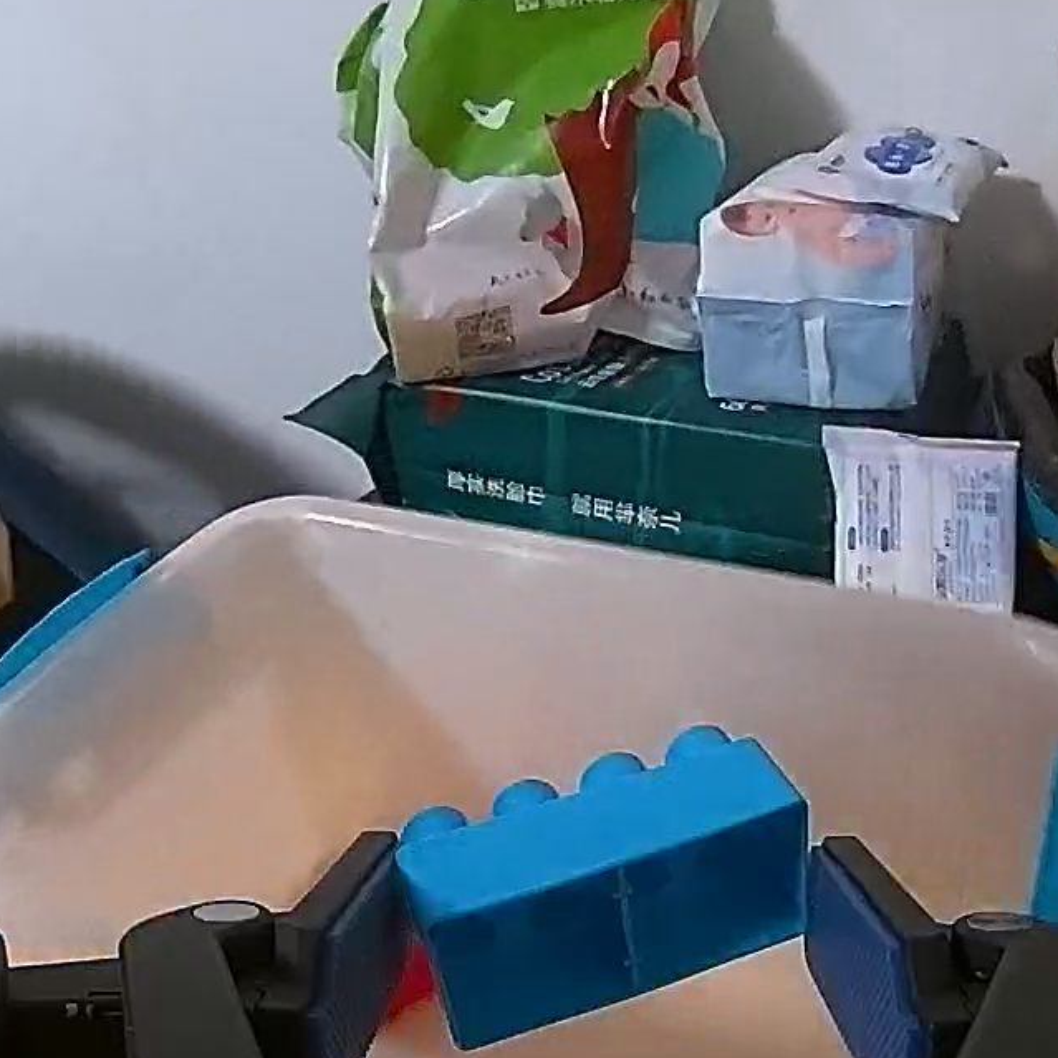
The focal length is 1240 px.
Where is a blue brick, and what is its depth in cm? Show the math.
Position in the image: (557, 908)
Edge pixels: (424, 937), (805, 812)
Size in the image = sqrt((805 - 424)^2 + (937 - 812)^2) = 401 px
Actual size: about 4.3 cm
Distance from the camera = focal length * actual size / size in the image = 1240 * 4.3 / 401 = 13.3 cm
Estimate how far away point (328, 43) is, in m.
0.775
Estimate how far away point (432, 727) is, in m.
0.405
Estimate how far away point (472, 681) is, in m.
0.388
